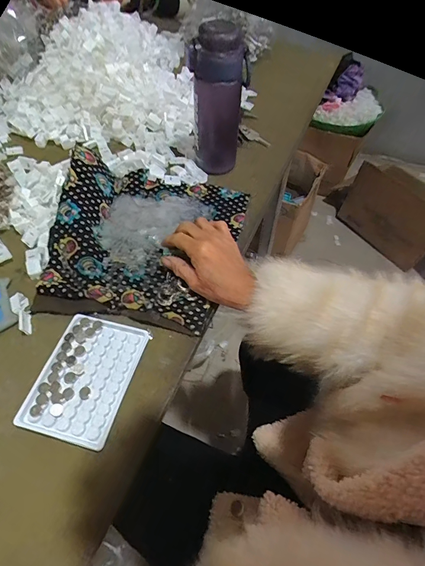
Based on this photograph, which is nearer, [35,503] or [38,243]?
[35,503]

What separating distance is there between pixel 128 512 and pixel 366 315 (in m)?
0.52

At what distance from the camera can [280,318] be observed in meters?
0.38

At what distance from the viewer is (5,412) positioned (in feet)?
1.15

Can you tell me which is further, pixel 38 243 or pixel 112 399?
pixel 38 243

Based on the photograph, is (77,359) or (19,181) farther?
(19,181)

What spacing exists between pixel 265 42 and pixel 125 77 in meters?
0.55

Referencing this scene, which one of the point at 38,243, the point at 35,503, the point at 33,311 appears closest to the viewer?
the point at 35,503

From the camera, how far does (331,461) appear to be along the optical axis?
281 millimetres

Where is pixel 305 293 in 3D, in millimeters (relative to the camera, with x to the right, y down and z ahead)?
(105, 12, 378)

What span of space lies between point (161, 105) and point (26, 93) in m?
0.28

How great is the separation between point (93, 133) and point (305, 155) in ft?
2.93

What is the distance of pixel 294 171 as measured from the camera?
132.7cm

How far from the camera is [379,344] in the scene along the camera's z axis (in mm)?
345

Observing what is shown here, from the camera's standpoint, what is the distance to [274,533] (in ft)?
0.82

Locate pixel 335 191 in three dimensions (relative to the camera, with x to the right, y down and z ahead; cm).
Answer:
(53.6, -39.7, 145.5)

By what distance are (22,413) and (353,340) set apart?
34.9cm

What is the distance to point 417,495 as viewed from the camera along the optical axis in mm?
186

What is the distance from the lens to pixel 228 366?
111.4 cm

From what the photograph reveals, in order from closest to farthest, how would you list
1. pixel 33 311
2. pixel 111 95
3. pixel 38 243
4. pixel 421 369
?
pixel 421 369 → pixel 33 311 → pixel 38 243 → pixel 111 95

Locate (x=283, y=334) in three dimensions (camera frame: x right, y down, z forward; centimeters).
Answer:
(8.1, 5.9, 37.9)

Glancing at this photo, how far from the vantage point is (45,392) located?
347mm

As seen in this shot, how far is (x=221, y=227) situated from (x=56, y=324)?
0.797ft
